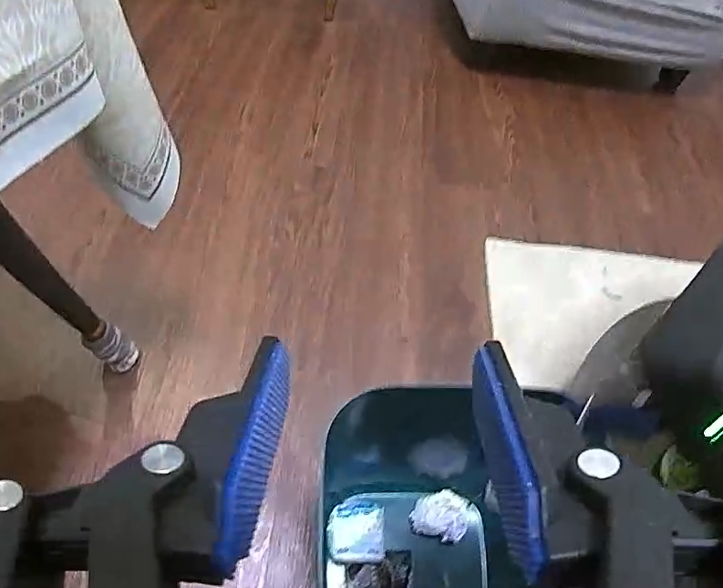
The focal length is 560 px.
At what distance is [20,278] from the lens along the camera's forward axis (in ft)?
1.530

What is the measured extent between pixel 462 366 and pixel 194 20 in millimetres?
982

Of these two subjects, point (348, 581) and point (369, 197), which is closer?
point (348, 581)

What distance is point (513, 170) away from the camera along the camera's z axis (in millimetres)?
971

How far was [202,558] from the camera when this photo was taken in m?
0.069

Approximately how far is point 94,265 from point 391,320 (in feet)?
1.458

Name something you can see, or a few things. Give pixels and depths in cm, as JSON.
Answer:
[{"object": "small blue-and-white plastic packet", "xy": [354, 530], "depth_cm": 58.8}, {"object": "dark scrap", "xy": [381, 575], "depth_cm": 56.4}]

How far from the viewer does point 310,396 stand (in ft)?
2.307

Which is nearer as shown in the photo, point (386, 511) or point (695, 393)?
point (695, 393)

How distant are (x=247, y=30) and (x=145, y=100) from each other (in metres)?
0.883

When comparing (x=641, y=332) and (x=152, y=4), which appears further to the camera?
(x=152, y=4)

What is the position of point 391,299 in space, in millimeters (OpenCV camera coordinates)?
(42, 9, 796)

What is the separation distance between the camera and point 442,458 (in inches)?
23.08

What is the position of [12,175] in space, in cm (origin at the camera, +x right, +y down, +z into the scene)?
(-20.6, -6.2, 27.8)

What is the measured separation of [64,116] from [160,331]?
0.473 meters

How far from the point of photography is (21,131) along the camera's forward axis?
26.8 centimetres

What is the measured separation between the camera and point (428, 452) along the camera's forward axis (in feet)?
1.875

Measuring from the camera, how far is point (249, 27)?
1.149 metres
